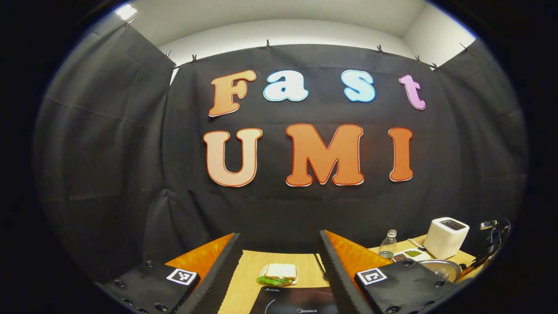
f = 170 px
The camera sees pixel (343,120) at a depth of 27.9 in.
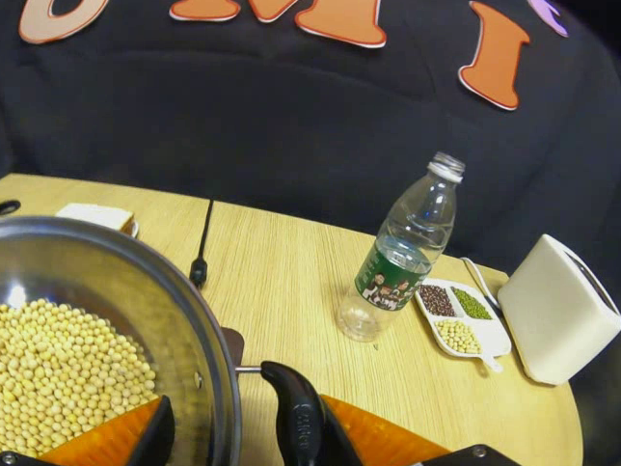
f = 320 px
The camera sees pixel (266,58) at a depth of 18.4 in.
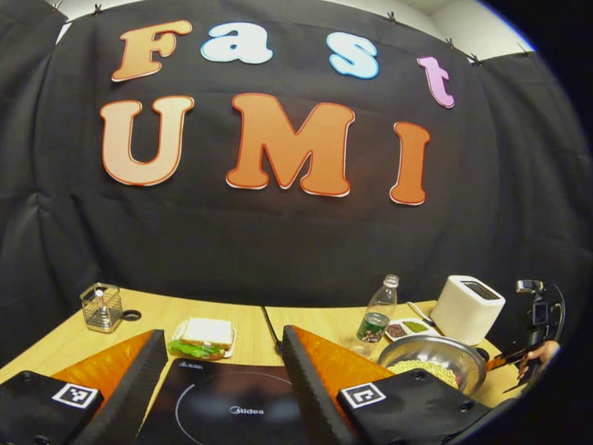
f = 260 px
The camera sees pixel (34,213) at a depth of 17.5 in.
